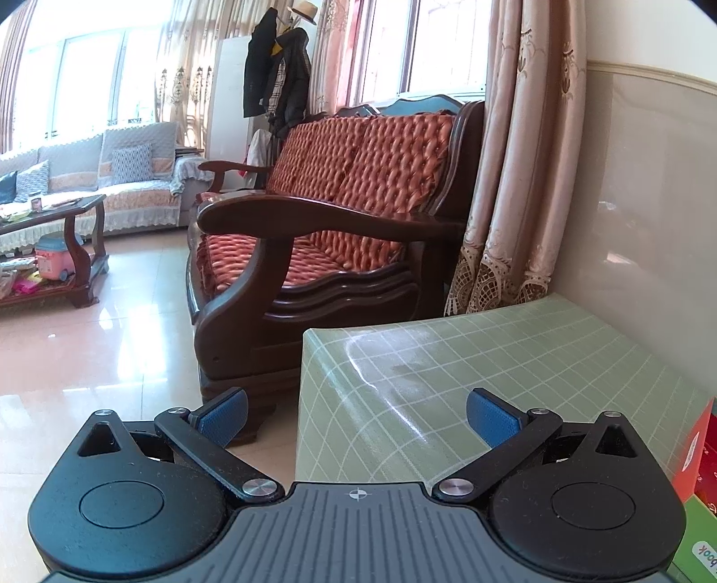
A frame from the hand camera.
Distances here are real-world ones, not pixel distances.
The vector from the point at (383, 301) to the point at (193, 119) has a length of 112 in.
In camera coordinates, the point at (151, 410) has a depth of 29 in.
The depth of the point at (383, 301) is 30 in.
Of the point at (352, 201) and the point at (154, 219), the one with the larger depth is the point at (154, 219).
Relative to the camera, the point at (191, 175) sits at a depth of 74 in.
In camera coordinates, the point at (378, 307) has a depth of 29 in.
The camera is separated from the point at (193, 119) by 95 in.
